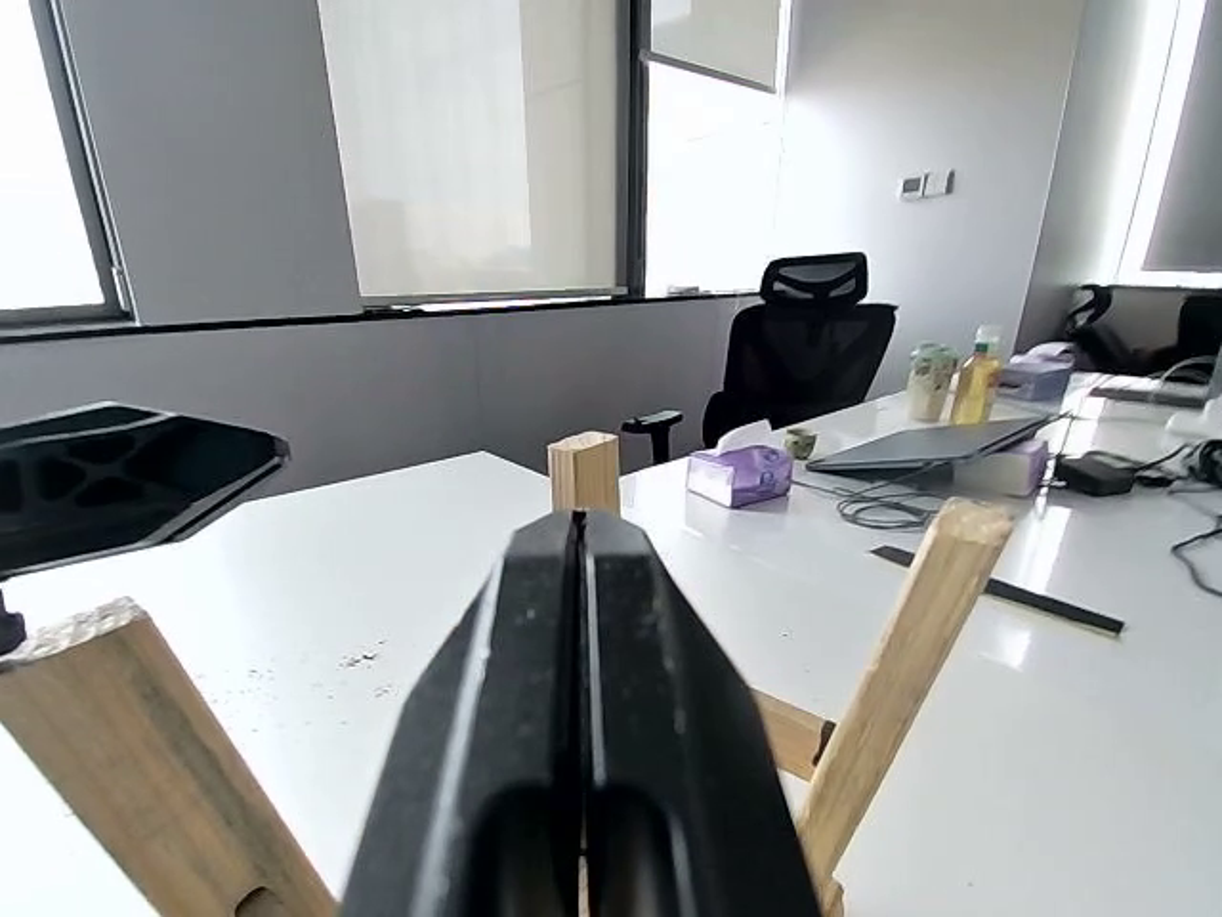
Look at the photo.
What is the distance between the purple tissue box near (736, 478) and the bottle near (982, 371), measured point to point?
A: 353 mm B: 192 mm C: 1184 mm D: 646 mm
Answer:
D: 646 mm
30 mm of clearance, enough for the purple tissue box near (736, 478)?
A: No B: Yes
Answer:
A: No
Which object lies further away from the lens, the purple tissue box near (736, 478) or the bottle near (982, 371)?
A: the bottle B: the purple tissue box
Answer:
A: the bottle
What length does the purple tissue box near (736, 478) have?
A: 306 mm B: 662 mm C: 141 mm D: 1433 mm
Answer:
C: 141 mm
